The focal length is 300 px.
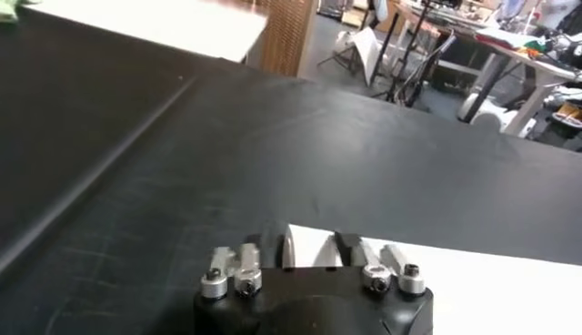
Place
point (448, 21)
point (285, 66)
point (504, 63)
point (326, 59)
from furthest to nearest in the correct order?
1. point (326, 59)
2. point (448, 21)
3. point (504, 63)
4. point (285, 66)

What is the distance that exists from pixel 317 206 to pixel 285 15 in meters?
0.837

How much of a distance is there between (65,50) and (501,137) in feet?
2.265

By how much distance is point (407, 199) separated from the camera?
0.313 m

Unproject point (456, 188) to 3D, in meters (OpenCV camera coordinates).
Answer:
(0.195, 0.024, 0.350)

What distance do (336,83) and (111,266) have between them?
2.928 metres

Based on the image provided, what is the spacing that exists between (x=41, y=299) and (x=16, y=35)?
0.421 metres

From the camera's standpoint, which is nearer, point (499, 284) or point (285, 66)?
point (499, 284)

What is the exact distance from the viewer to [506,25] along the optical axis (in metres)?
2.648

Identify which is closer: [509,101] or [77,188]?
[77,188]

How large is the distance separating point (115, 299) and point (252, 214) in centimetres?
11.0

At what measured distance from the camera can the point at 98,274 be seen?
18.4 cm

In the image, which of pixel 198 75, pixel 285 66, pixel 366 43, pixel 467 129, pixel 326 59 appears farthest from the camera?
pixel 326 59

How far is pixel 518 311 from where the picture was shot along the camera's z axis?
0.792ft

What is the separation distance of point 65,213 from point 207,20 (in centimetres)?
62.5

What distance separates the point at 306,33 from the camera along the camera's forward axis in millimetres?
886

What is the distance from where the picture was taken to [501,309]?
24.1cm

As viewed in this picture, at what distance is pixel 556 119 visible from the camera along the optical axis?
8.597 feet

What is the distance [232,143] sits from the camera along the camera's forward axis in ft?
1.053

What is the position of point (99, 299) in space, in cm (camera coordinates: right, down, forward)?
(-11.2, 7.6, 17.3)

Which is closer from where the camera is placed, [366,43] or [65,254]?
[65,254]

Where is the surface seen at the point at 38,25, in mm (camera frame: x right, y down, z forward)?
(-382, -215, 448)

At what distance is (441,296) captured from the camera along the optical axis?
0.241m
